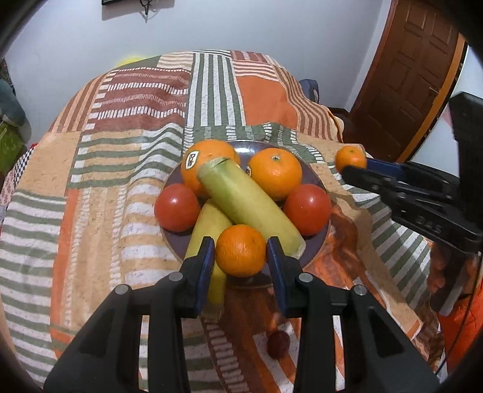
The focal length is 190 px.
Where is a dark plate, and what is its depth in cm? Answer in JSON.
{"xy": [247, 149], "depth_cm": 24.6}
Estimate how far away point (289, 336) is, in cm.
12.0
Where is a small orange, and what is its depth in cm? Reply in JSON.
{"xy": [240, 254], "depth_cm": 10.6}
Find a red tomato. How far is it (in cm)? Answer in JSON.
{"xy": [177, 206], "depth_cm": 15.8}
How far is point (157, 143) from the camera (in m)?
0.23
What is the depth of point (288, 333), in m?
0.13
